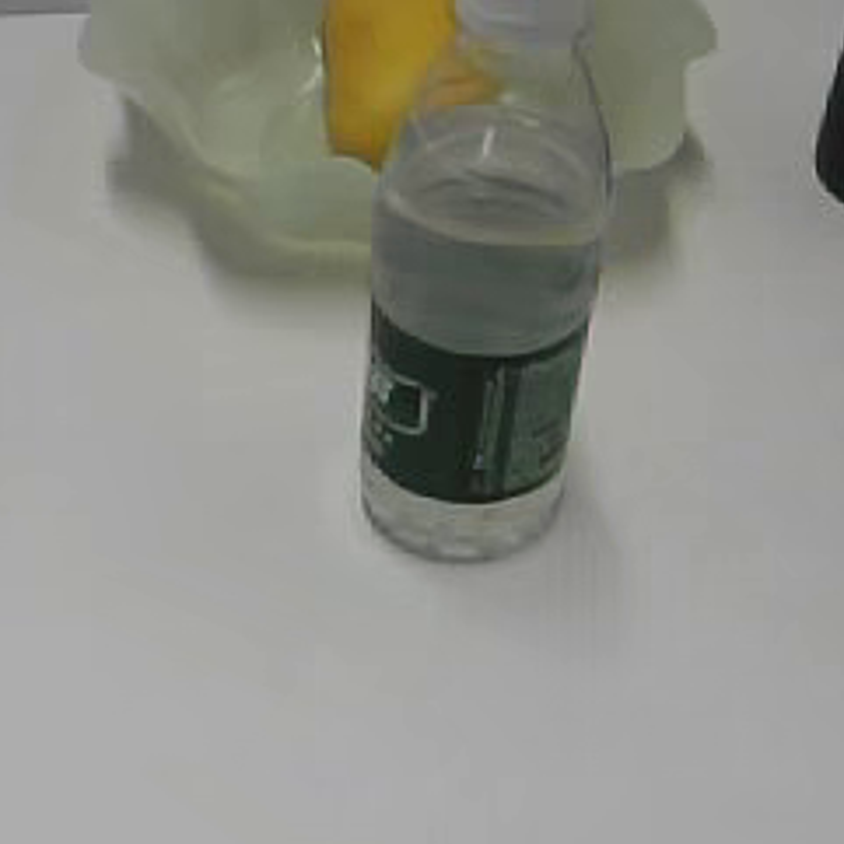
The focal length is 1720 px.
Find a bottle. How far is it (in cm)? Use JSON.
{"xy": [499, 169], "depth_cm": 40.3}
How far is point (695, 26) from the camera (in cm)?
58.7
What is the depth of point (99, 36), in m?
0.573
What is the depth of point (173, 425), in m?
0.528
